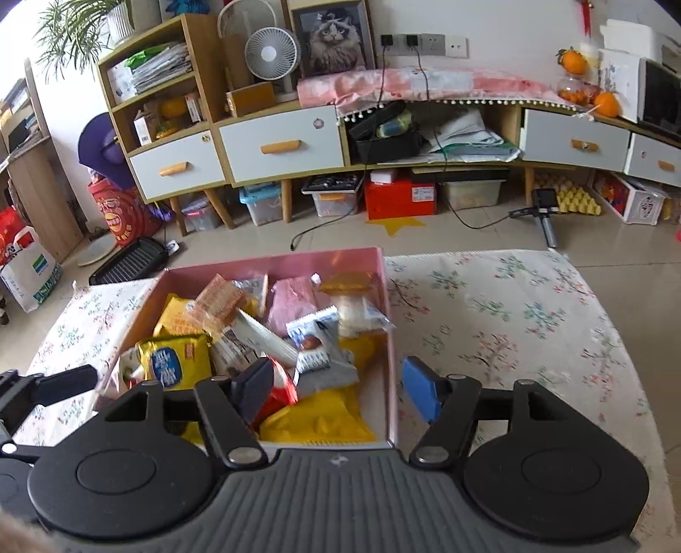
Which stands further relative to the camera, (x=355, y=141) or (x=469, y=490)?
(x=355, y=141)

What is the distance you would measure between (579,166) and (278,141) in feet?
3.253

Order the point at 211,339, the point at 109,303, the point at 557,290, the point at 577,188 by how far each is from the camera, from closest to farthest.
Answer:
1. the point at 211,339
2. the point at 557,290
3. the point at 109,303
4. the point at 577,188

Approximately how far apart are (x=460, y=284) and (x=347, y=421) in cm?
20.1

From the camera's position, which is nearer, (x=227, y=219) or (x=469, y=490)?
(x=469, y=490)

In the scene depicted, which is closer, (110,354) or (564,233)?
(110,354)

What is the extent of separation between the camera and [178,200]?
3.509ft

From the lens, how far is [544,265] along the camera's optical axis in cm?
31.7

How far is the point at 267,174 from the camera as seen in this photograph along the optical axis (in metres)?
0.939

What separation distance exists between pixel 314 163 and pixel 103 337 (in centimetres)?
76.6

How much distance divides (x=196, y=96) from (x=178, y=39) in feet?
0.775

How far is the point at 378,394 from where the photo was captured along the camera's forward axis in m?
0.236

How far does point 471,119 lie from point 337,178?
1.558ft

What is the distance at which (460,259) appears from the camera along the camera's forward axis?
344mm

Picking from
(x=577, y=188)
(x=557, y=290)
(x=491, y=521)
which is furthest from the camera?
(x=577, y=188)

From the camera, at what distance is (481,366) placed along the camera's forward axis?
0.793ft

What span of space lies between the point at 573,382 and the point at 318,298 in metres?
0.236

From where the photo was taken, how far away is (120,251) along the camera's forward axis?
112.9 cm

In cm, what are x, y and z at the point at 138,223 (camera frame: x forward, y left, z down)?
(116.4, 86.5, -28.6)

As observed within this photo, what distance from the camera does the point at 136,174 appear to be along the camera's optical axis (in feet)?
3.059

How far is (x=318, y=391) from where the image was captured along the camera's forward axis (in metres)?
0.186

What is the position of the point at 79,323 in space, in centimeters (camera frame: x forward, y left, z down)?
(36.5, 39.5, 5.1)

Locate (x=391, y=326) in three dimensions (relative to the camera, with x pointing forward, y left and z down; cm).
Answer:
(22.7, -3.9, 2.7)
